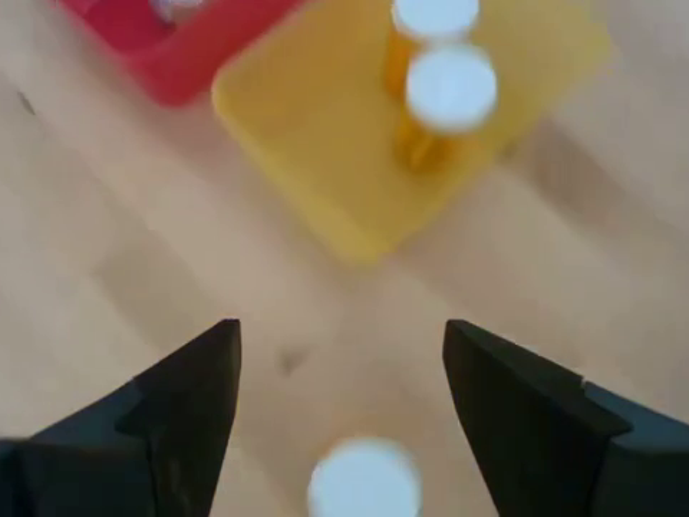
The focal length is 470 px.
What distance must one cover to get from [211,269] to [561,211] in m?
0.219

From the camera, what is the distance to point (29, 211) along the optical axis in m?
0.278

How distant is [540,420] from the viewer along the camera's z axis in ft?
0.240

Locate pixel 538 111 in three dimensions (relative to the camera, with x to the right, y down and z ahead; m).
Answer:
(0.098, -0.075, 0.244)

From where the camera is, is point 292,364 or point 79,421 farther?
point 292,364

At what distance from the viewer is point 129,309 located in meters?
0.267

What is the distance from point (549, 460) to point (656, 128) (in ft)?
1.048

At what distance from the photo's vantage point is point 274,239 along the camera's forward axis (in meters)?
0.283

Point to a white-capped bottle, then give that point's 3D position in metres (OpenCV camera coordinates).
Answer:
(362, 481), at (0.007, 0.093, 0.193)

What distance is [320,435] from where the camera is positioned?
0.842 feet

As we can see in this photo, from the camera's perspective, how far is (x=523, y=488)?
78 mm

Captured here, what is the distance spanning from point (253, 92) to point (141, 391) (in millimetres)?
221

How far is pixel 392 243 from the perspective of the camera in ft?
0.934

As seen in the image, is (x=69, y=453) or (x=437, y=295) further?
(x=437, y=295)

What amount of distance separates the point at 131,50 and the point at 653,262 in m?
0.365

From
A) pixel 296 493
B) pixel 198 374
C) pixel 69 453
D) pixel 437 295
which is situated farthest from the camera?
pixel 437 295

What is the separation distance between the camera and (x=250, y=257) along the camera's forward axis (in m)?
0.279

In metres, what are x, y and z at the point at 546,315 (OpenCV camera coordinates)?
(0.117, 0.033, 0.281)
